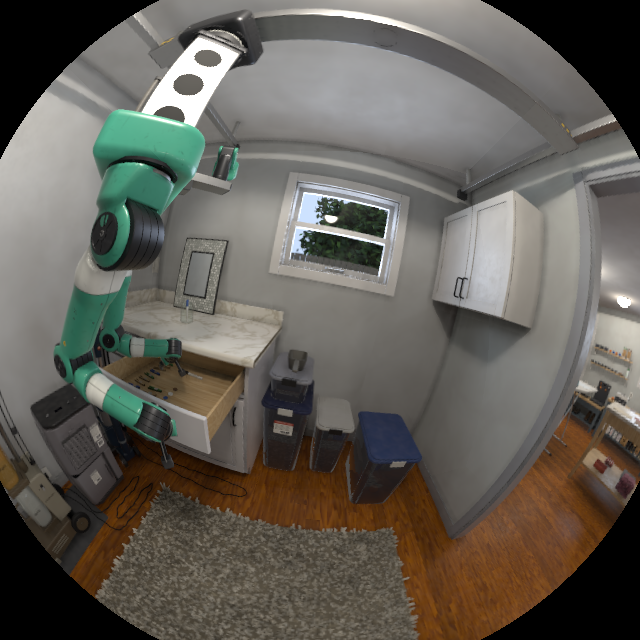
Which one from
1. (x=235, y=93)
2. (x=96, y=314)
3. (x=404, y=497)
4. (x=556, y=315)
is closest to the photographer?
(x=96, y=314)

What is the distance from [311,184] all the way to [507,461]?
2.017 meters

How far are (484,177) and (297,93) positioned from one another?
3.774ft

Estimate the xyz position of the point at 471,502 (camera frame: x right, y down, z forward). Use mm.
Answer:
(870, 1048, 695)

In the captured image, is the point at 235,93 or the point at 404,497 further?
the point at 404,497

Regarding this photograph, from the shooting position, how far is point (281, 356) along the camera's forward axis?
1357 mm

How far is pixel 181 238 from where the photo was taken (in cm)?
134.1

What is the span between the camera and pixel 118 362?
0.647 m

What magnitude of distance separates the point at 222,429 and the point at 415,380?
1396 millimetres

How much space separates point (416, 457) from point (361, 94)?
189.5 centimetres

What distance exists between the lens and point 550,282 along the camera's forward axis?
1.942ft

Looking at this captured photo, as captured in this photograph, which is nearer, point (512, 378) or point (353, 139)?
point (512, 378)

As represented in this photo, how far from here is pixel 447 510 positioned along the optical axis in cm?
82.9

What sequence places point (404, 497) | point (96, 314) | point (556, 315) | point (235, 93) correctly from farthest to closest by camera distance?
point (404, 497) > point (235, 93) > point (556, 315) > point (96, 314)

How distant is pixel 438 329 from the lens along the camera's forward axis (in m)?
1.459

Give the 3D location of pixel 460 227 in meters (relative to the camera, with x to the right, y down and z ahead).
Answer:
(0.884, -0.582, 1.071)

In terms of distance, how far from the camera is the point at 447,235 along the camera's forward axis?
123.2cm

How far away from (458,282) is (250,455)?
163.5 cm

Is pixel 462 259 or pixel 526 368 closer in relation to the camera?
pixel 526 368

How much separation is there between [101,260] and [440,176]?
190.3 centimetres

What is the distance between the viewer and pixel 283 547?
0.648m

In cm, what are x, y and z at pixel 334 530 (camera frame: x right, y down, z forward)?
(8.1, 118.0, 79.7)

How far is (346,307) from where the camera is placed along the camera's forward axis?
1.436m
